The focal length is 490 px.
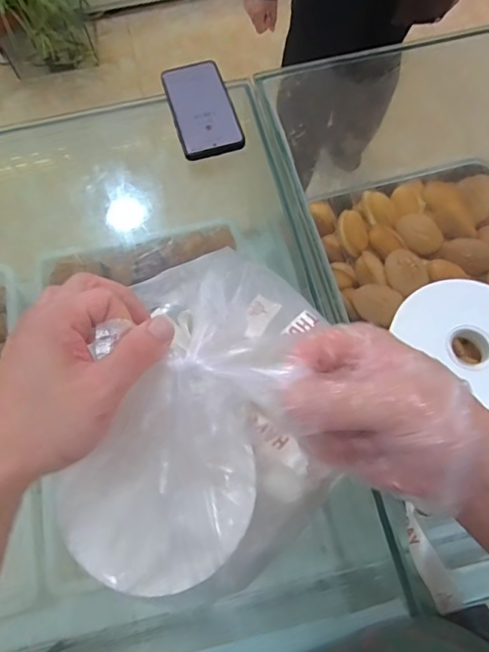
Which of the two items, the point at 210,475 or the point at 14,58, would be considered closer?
the point at 210,475

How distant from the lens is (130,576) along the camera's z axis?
0.294 meters

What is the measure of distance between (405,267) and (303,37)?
77.9 cm

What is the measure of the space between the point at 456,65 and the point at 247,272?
2.105 meters

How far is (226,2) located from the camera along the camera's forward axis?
2176mm

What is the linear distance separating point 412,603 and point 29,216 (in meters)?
2.364

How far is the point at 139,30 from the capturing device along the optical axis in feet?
7.282

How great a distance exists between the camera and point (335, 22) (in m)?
1.182

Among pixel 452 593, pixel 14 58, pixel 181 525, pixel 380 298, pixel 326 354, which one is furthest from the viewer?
pixel 14 58

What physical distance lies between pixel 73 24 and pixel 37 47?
0.197 m

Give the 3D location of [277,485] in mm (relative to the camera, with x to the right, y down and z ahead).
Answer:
(21, 104, 317)

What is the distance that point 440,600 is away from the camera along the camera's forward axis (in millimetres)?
403

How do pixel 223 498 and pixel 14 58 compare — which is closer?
pixel 223 498

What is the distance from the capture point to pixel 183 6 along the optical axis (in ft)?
7.186

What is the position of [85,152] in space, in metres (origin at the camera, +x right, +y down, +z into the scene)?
(-0.755, -0.822, 2.316)

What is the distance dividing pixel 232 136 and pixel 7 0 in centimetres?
167.3

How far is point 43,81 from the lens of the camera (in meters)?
2.125

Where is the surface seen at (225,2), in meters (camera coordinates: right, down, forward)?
(-0.085, -1.439, 2.176)

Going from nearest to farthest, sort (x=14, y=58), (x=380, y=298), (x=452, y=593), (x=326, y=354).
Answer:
(x=326, y=354), (x=452, y=593), (x=380, y=298), (x=14, y=58)

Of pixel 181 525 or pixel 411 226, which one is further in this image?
pixel 411 226

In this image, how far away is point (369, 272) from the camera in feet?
2.729

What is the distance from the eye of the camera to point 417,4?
1.064 m

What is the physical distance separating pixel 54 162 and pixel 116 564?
2445mm
